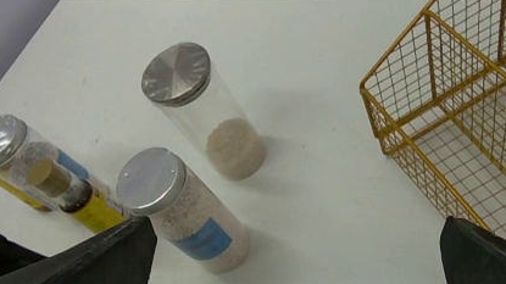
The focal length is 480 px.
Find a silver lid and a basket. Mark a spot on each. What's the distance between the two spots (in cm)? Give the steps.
Silver lid: at (174, 79), depth ≈ 42.7 cm
Basket: at (500, 159), depth ≈ 43.8 cm
Difference in the image plane ≈ 30.3 cm
Depth difference = 43.8 − 42.7 = 1.1 cm
Straight-line distance = √(difference in the image plane² + depth difference²) = √(30.3² + 1.1²) = 30.3 cm
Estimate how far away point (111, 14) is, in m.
0.80
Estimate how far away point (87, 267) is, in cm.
10.5
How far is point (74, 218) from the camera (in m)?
0.46
